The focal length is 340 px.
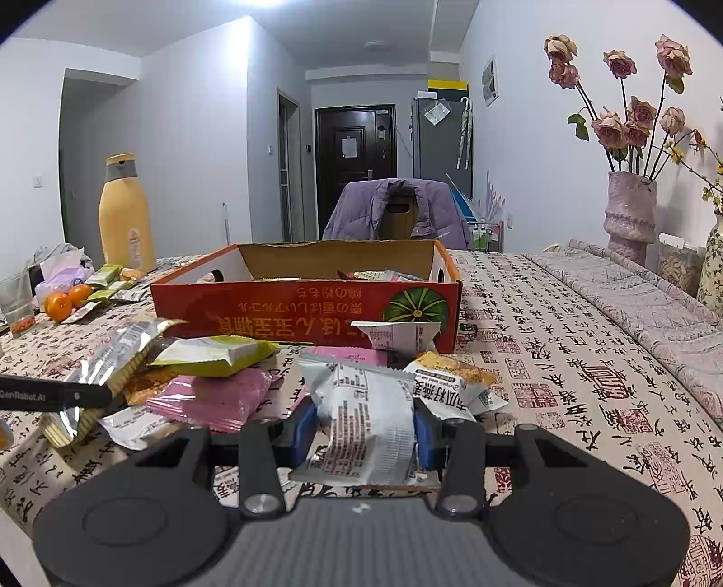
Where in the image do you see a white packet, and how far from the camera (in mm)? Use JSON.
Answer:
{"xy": [364, 424], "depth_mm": 116}

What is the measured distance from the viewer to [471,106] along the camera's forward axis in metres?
2.533

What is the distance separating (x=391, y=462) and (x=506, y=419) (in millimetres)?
143

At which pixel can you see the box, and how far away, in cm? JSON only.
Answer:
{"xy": [307, 312], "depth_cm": 31.0}

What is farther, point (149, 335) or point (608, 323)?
point (608, 323)

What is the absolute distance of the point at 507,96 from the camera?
5.118 ft

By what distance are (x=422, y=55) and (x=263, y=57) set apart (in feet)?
6.648

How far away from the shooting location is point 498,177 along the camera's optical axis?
2018 mm

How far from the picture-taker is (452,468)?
7.0 cm

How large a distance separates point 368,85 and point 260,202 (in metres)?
2.660

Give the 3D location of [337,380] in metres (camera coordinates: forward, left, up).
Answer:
(0.129, 0.010, -0.021)

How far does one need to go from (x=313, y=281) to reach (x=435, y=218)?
108.5 cm

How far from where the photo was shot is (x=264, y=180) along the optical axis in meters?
2.996

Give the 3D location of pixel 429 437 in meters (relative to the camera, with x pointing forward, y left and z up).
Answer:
(0.097, -0.020, -0.034)

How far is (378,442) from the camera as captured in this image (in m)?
0.113

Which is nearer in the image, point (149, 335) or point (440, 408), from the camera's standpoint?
point (440, 408)

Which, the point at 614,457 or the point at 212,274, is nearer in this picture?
the point at 614,457

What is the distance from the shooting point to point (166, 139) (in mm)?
2478

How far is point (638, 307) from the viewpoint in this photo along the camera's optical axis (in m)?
0.398
